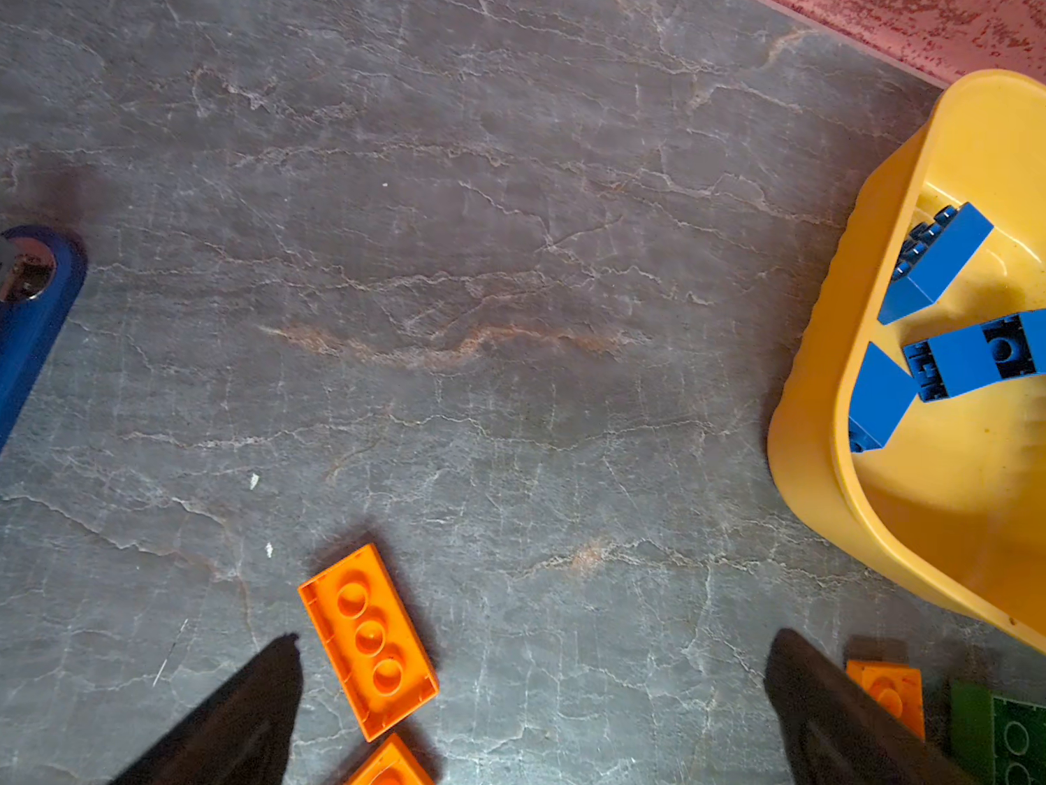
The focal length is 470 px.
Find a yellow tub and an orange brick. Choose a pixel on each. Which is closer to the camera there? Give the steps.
Yellow tub: at (1017, 508), depth ≈ 25.4 cm
Orange brick: at (383, 668), depth ≈ 19.8 cm
Compare the depths: 19.8 < 25.4
Closer to the camera: orange brick
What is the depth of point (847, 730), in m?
0.072
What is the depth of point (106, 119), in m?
0.233
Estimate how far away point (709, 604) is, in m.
0.230
